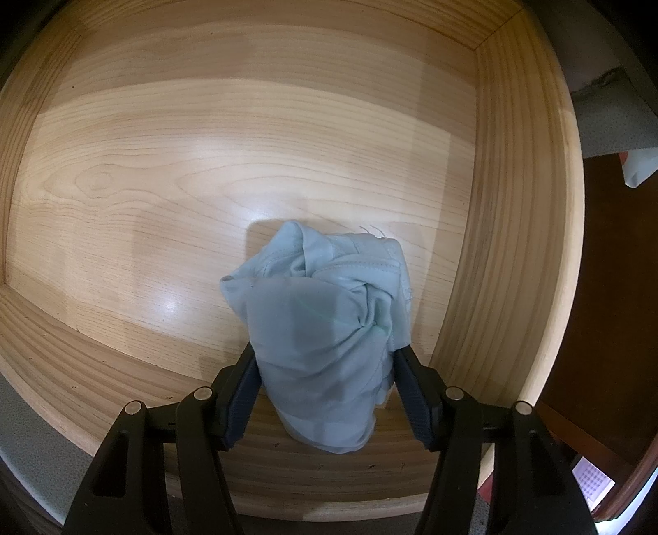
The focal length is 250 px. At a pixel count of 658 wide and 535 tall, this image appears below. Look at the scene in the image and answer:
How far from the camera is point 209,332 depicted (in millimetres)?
124

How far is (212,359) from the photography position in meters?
0.127

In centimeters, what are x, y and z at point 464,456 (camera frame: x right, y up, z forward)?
(3.4, -4.5, 4.5)

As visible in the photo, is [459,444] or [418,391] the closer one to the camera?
[459,444]

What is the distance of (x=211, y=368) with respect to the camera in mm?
128

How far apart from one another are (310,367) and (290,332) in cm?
1.4

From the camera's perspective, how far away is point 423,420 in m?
0.064

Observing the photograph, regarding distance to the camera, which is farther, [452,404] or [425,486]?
[425,486]

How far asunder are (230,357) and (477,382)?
0.133 metres

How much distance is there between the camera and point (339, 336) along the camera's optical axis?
2.99 inches

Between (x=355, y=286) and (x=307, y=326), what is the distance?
2.0 centimetres

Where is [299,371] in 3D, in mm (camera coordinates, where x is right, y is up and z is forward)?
(-10, -30, 80)

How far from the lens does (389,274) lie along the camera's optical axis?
0.081 m

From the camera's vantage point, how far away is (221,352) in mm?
127

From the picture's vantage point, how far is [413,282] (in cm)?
12.9

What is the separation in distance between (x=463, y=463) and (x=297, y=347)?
0.061m
